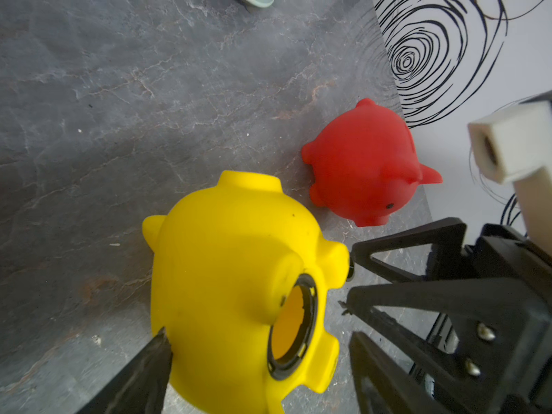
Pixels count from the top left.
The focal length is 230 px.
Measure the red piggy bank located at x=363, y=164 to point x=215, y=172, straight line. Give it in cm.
13.7 cm
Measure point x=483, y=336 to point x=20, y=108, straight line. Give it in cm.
27.0 cm
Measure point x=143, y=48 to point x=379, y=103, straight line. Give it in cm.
43.4 cm
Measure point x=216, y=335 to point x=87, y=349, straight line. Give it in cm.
10.0 cm
